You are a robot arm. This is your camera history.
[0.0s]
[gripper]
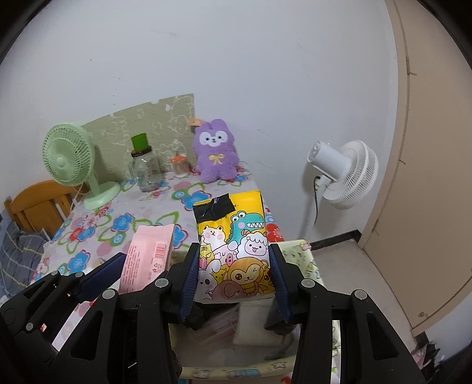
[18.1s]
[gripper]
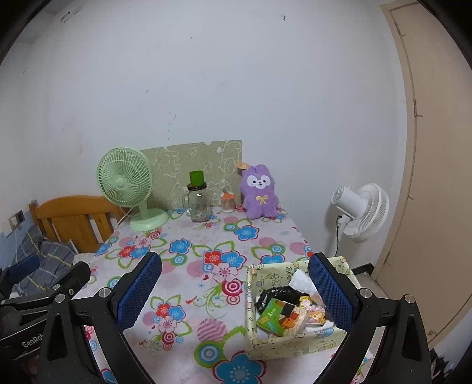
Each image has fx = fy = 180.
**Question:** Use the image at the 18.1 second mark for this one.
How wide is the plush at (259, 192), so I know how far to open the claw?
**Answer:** approximately 12.6 cm

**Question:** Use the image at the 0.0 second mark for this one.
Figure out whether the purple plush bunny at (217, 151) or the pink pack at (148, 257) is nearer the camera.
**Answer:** the pink pack

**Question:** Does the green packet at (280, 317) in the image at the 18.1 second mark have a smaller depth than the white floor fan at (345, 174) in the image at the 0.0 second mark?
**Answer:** yes

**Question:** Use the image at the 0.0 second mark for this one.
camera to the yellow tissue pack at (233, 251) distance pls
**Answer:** approximately 10.4 cm

